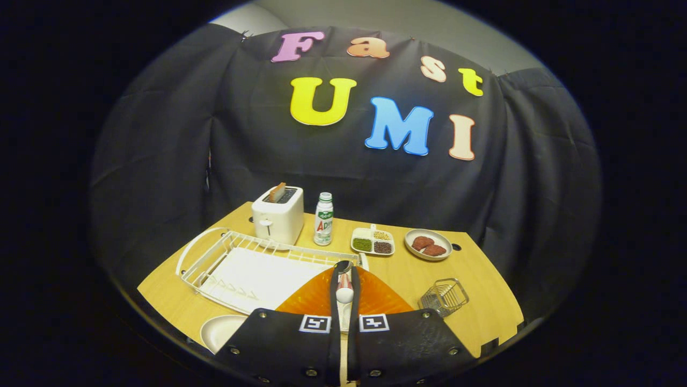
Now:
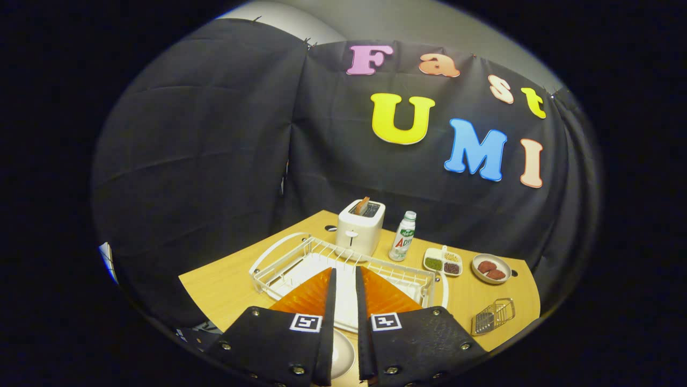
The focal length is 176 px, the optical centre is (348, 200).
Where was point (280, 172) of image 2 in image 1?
[203, 168]
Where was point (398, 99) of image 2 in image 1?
[319, 81]
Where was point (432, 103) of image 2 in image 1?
[354, 83]
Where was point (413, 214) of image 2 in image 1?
[328, 195]
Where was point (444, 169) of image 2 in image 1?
[365, 147]
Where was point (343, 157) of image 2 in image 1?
[261, 145]
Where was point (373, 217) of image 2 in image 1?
[286, 203]
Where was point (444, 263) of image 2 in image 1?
[374, 243]
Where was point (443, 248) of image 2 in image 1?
[371, 226]
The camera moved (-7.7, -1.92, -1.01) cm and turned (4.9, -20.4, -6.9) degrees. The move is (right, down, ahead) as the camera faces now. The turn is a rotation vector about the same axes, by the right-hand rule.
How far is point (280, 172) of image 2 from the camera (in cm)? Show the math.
Match in image 1: (203, 168)
Lens distortion: too large to triangulate
Depth ≈ 101.1 cm
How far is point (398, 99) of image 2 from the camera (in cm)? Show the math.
Match in image 1: (319, 81)
Lens distortion: too large to triangulate
Depth ≈ 75.7 cm
